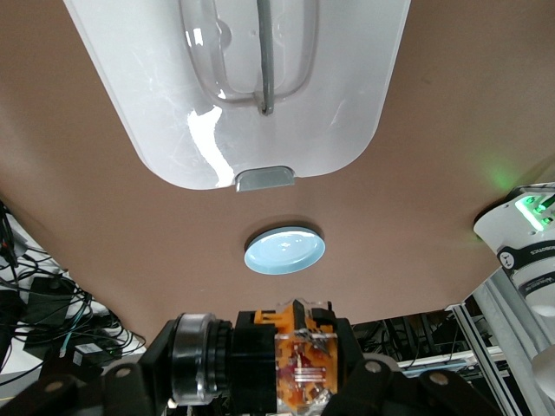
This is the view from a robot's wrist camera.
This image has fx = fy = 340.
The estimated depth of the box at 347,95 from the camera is 298mm.
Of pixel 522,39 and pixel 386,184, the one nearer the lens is pixel 522,39.
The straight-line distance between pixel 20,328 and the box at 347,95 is 975mm.
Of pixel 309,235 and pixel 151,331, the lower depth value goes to pixel 309,235.
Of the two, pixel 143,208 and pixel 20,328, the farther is pixel 20,328.
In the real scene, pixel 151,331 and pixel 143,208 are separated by 621mm, point to point.
